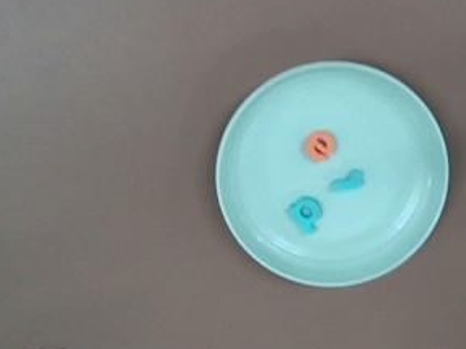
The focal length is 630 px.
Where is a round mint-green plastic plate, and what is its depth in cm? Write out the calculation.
Position in the image: (367, 225)
Opposite edges: (217, 174), (447, 174)
Size in the image = 447 − 217 = 230 px
Physical size ≈ 19.7 cm
Distance from the camera = focal length × physical size / size in the image = 630 × 19.7 / 230 = 54.0 cm
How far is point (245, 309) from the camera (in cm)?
58.6
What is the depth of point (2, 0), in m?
0.53
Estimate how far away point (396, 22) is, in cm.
53.4
